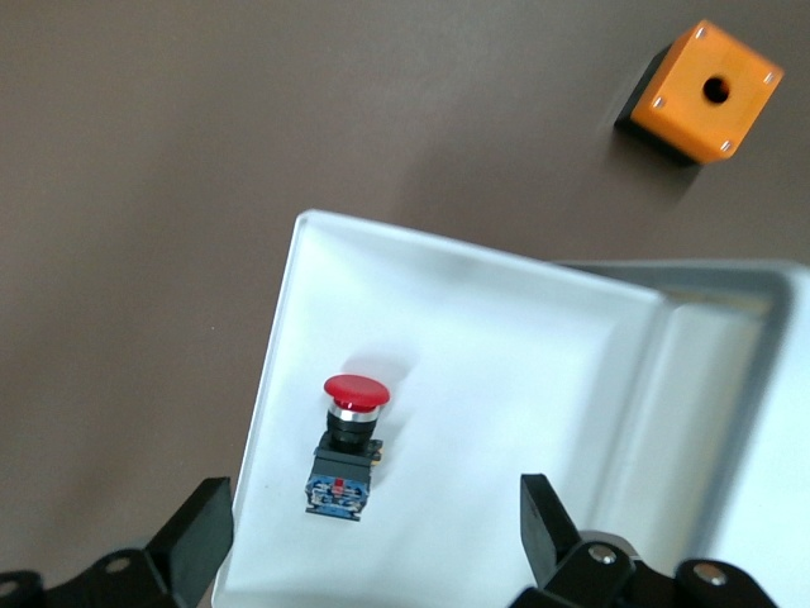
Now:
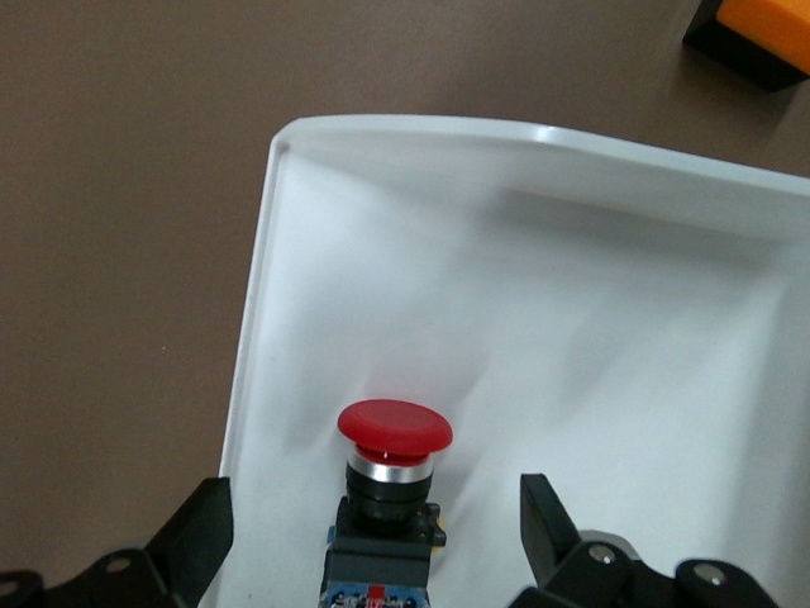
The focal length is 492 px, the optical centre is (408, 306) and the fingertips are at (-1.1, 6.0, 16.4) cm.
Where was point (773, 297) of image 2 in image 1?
[606, 329]
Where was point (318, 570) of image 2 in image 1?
[307, 468]
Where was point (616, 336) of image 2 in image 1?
[504, 348]
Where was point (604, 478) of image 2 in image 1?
[489, 430]
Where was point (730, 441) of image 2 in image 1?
[576, 410]
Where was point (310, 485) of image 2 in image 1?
[306, 421]
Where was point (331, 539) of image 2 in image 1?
[316, 452]
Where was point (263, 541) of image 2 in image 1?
[277, 453]
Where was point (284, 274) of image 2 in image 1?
[299, 297]
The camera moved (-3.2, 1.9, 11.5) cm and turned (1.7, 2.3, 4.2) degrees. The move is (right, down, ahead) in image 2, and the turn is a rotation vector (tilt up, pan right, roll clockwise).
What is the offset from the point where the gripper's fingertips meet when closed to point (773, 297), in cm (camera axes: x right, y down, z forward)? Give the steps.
Same point in image 1: (606, 329)
Lens distortion: small
Without the rotation = (606, 329) rotated by (-1.7, -2.3, -4.2) degrees = (585, 330)
Shift in x = 585 - 773 = -188 px
Pixels from centre = 585 - 408 = 177 px
Depth = (focal length · move right - pixels from centre · move ahead) / shift = (492 · (-3.2) - 177 · 11.5) / (-188) = (-1574.4 - 2035.5) / (-188) = -3609.9 / (-188) = 19.2 cm
Right of the camera ≈ 14.5 cm
Down from the camera ≈ -0.4 cm
Offset = (right, down, depth) - fingertips = (14.5, -0.4, 19.2) - (-1.1, 6.0, 16.4) = (15.6, -6.4, 2.8) cm
Would the fingertips close on that exact spot? no
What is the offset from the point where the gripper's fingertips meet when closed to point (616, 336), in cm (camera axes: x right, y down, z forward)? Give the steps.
Same point in image 1: (504, 348)
Lens distortion: small
Without the rotation = (504, 348) rotated by (-1.7, -2.3, -4.2) degrees = (487, 356)
Shift in x = 487 - 616 = -129 px
Pixels from centre = 487 - 408 = 79 px
Depth = (focal length · move right - pixels from centre · move ahead) / shift = (492 · (-3.2) - 79 · 11.5) / (-129) = (-1574.4 - 908.5) / (-129) = -2482.9 / (-129) = 19.2 cm
Right of the camera = (x - centre x) · depth / focal length = (616 - 408) · 19.2 / 492 = 8.1 cm
Down from the camera = (y - centre y) · depth / focal length = (336 - 306) · 19.2 / 492 = 1.2 cm
Offset = (right, down, depth) - fingertips = (8.1, 1.2, 19.2) - (-1.1, 6.0, 16.4) = (9.2, -4.8, 2.8) cm
Would the fingertips close on that exact spot? no
